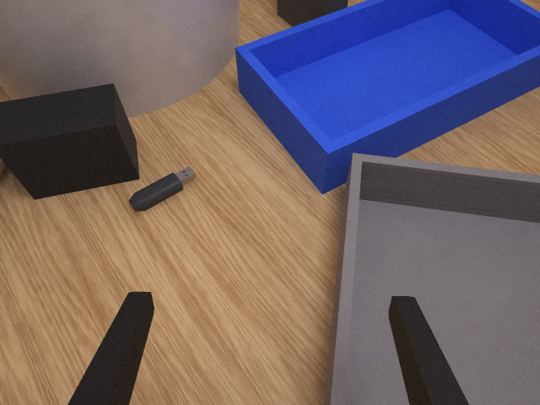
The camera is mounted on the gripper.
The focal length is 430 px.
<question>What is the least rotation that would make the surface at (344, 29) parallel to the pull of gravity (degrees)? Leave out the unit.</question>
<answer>0</answer>
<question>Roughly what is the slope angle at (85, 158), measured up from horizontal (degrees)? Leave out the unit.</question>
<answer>90</answer>
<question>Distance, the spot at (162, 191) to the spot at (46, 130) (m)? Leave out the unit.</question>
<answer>0.079</answer>
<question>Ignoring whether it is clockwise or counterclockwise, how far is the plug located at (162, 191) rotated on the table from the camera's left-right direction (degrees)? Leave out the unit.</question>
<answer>36</answer>
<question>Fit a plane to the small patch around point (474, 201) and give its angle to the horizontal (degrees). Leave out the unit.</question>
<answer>90</answer>
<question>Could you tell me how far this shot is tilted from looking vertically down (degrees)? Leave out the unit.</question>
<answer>35</answer>
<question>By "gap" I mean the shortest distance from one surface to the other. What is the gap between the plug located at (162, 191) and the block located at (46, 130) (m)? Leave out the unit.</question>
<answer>0.015</answer>
